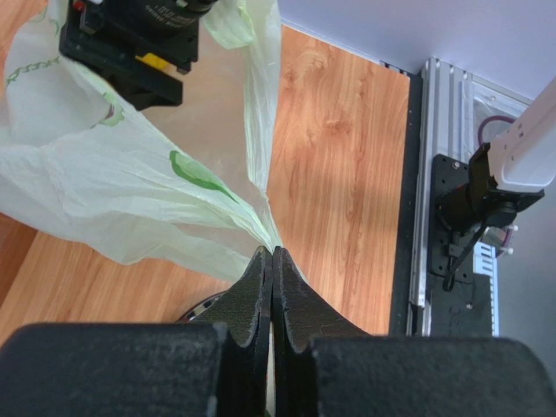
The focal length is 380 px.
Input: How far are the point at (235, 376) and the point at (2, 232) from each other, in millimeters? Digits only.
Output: 444
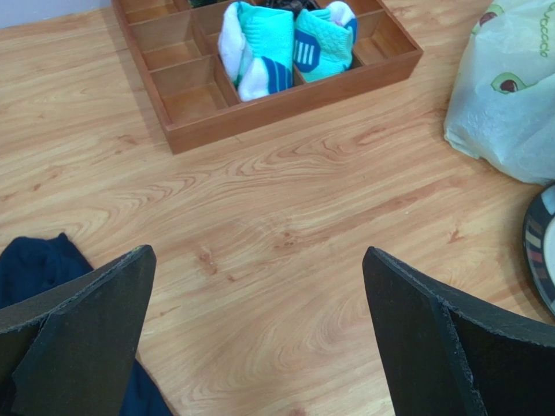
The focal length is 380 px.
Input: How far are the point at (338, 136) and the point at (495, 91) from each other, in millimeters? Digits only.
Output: 188
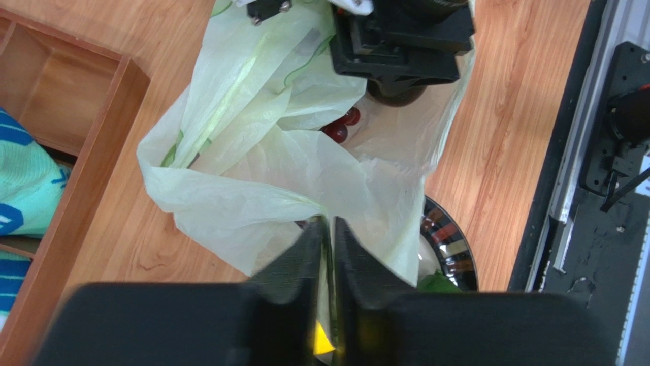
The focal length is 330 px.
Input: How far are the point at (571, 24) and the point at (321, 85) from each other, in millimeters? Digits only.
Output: 377
